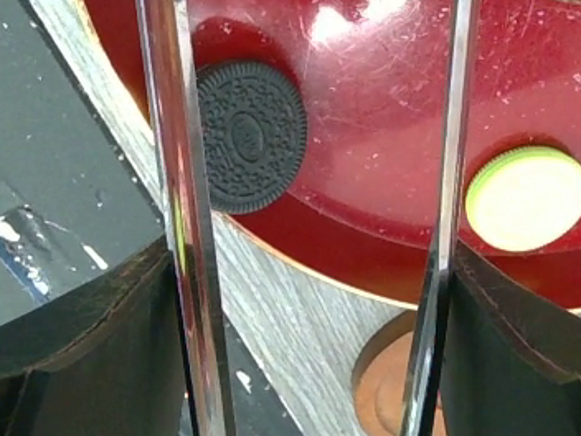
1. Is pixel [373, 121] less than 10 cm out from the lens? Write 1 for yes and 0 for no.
0
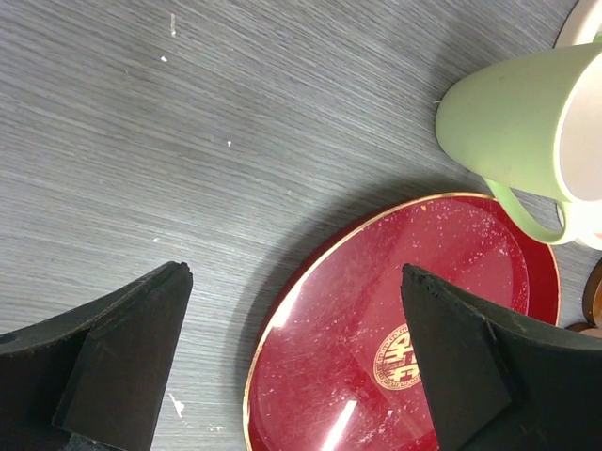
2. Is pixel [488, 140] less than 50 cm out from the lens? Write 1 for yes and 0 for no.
1
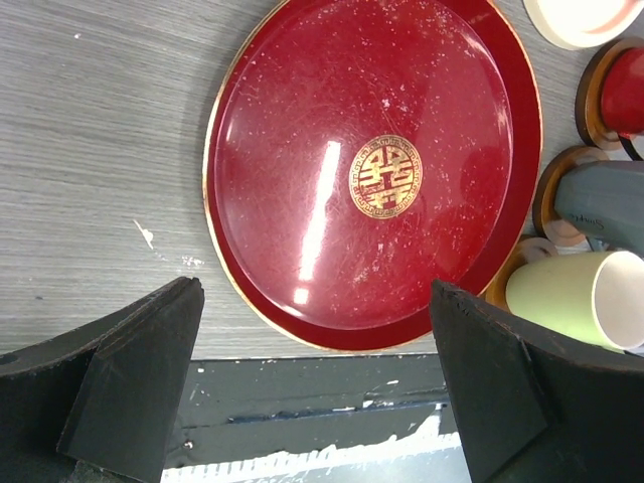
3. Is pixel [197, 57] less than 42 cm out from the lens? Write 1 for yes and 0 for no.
1
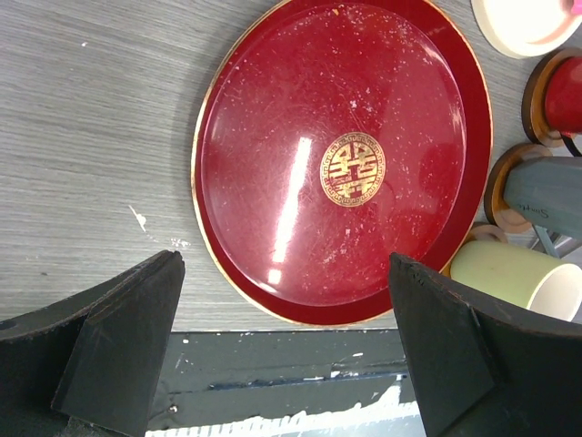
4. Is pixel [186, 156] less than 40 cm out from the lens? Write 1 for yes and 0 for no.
1
